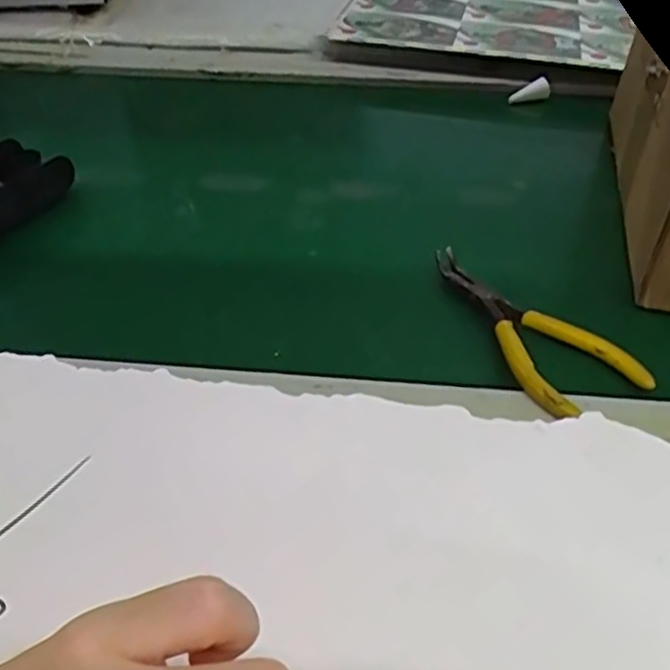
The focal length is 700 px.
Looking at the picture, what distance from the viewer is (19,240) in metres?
0.39

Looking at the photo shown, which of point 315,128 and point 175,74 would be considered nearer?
point 315,128

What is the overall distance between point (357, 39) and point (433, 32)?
0.06 m

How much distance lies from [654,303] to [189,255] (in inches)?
9.73

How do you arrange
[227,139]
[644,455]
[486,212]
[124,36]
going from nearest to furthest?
1. [644,455]
2. [486,212]
3. [227,139]
4. [124,36]

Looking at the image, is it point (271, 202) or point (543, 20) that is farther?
point (543, 20)

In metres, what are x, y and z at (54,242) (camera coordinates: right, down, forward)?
(-0.155, -0.051, 0.388)

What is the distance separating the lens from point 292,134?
0.45m

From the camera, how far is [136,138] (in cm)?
45.1

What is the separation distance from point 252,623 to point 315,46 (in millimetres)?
483

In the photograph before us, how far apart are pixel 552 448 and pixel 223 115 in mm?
327

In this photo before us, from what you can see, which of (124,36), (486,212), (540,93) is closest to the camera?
(486,212)

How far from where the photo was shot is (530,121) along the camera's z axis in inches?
19.33

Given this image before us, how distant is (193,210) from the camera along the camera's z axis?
40.2 centimetres

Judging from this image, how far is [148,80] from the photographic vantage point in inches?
20.26

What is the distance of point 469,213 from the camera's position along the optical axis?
15.60 inches

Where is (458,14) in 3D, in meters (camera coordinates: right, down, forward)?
(0.101, -0.261, 0.569)

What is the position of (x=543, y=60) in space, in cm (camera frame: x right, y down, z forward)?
(15.3, -20.2, 51.4)

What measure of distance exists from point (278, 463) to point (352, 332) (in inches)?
5.38

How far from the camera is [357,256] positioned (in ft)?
1.25

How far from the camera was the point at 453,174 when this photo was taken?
0.43m

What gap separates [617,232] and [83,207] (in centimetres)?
30.5
